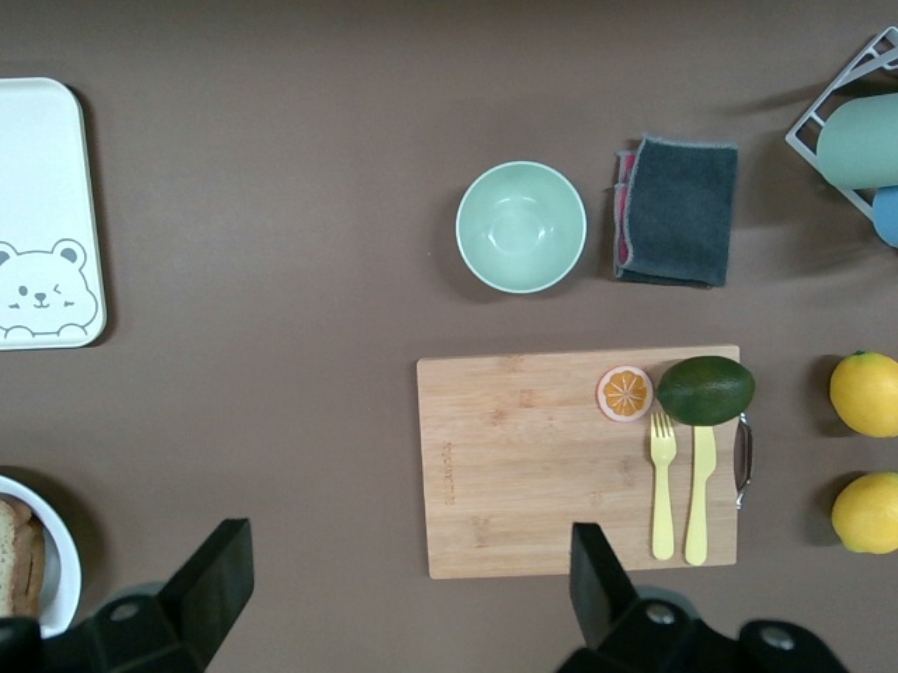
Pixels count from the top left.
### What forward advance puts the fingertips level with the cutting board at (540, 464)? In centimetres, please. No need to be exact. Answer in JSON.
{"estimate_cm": 39}

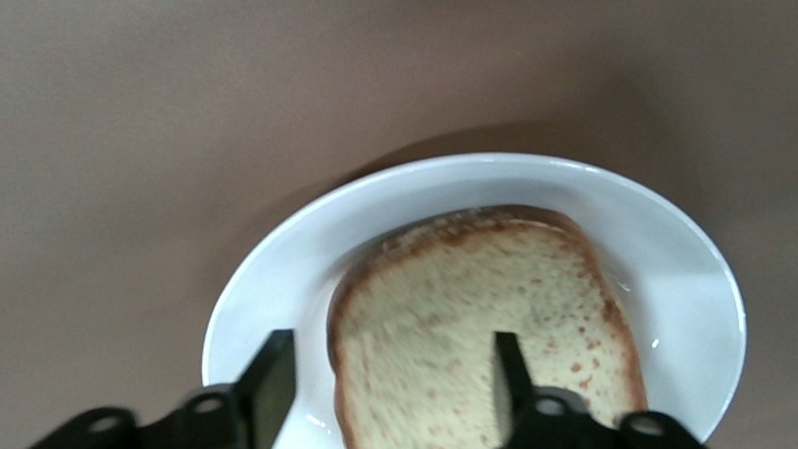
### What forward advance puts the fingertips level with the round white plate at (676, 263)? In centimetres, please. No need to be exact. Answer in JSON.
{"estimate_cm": 3}

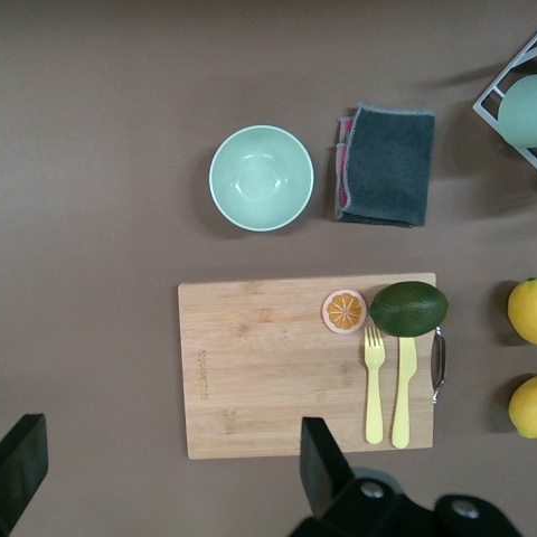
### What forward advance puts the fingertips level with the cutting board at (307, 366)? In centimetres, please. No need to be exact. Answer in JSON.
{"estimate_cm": 39}

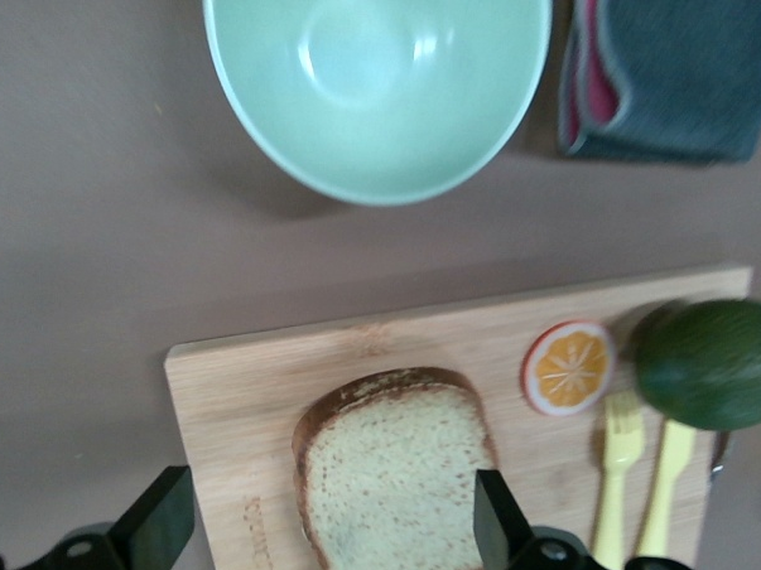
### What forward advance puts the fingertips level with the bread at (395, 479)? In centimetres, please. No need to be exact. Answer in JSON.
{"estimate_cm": 9}

